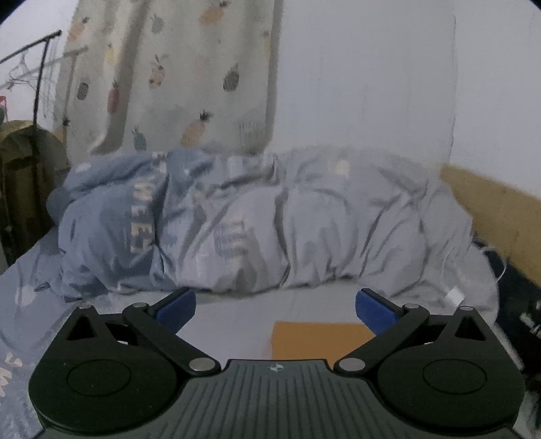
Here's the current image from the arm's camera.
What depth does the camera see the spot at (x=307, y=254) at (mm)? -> 679 mm.
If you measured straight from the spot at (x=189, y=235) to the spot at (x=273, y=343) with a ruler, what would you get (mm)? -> 350 mm.
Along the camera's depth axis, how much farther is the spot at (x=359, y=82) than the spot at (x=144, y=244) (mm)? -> 388 mm.
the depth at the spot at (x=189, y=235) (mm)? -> 605 mm.
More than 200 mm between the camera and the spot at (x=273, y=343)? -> Yes.
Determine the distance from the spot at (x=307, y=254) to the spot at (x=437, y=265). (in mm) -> 453 mm.
